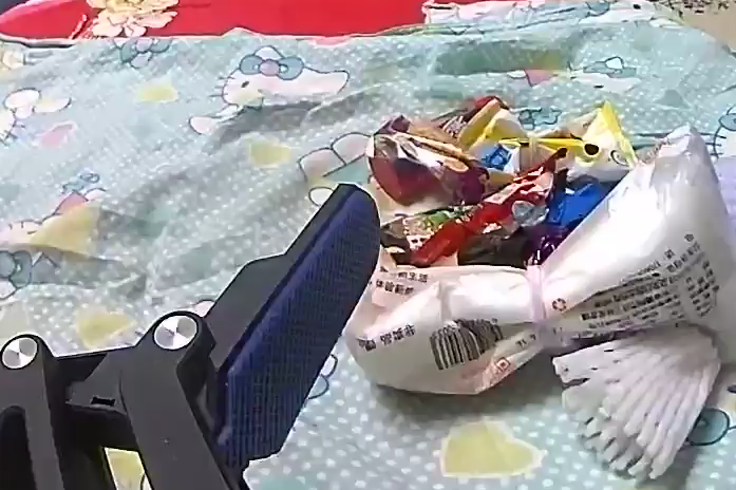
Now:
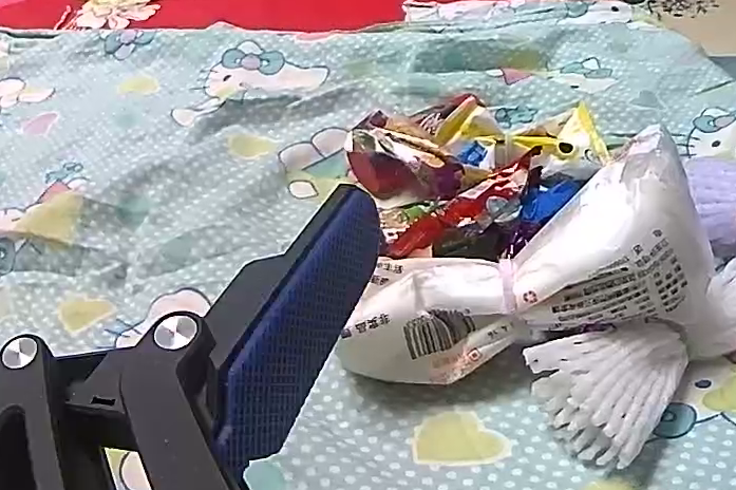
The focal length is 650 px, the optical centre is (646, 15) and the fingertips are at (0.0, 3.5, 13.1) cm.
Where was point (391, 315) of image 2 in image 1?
[417, 326]
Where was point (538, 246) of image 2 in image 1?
[566, 252]
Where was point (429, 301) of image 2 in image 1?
[455, 310]
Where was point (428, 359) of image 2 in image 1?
[455, 369]
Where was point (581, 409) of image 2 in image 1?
[613, 418]
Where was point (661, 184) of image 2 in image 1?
[692, 187]
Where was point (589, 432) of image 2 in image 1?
[621, 441]
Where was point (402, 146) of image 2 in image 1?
[425, 150]
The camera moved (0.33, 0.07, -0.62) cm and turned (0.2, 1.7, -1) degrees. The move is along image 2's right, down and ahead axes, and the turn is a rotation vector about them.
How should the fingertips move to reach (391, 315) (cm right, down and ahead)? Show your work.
Match in image 1: (417, 326)
Lens distortion: too large to triangulate
Depth by eye ≈ 20.3 cm
Right of the camera ≈ -9.2 cm
Down from the camera ≈ 10.8 cm
From the fingertips = (right, down, depth) - fingertips = (-9.2, 10.8, 20.3) - (0.0, 3.5, 13.1) = (-9.2, 7.3, 7.2) cm
Between the fingers? no
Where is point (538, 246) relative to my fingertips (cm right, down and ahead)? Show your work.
Match in image 1: (566, 252)
Lens distortion: small
With the camera's turn undone = (566, 252) rotated by (-0.2, -1.7, 1) degrees = (542, 254)
Shift in y = 254 - 246 = 8 px, too small to triangulate
Depth by eye ≈ 23.3 cm
Right of the camera ≈ -4.1 cm
Down from the camera ≈ 8.7 cm
From the fingertips = (right, down, depth) - fingertips = (-4.1, 8.7, 23.3) - (0.0, 3.5, 13.1) = (-4.1, 5.2, 10.2) cm
Between the fingers? no
